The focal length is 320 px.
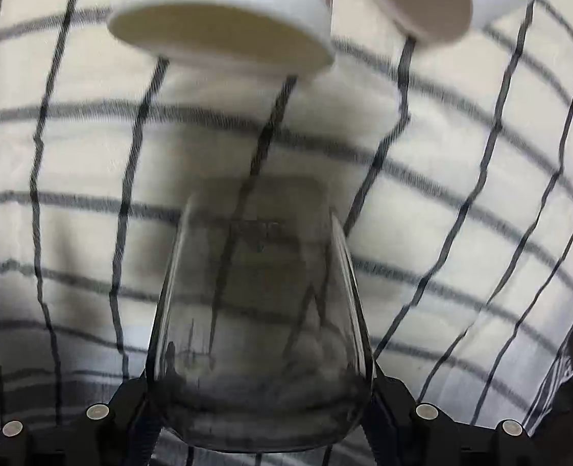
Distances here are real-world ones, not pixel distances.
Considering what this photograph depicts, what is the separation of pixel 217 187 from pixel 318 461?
0.729ft

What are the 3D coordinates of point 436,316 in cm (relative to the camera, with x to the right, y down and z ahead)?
(10.1, 5.2, 18.7)

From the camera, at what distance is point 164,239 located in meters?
0.156

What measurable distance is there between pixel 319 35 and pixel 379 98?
71mm

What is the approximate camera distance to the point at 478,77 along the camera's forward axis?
0.412 ft

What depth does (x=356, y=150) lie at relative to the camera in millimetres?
142

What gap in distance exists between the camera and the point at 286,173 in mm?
145

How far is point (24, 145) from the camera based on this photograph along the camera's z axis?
126 millimetres

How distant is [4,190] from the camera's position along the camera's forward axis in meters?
0.134

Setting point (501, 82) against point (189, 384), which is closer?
point (189, 384)

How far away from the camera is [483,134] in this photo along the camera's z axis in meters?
0.138

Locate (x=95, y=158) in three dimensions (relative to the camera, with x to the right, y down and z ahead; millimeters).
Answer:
(-95, -40, 135)

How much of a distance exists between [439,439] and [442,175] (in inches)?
5.01

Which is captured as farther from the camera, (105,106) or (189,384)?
(105,106)

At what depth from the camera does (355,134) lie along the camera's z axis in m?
0.139

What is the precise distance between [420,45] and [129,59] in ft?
0.441

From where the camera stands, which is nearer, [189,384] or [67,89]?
[189,384]
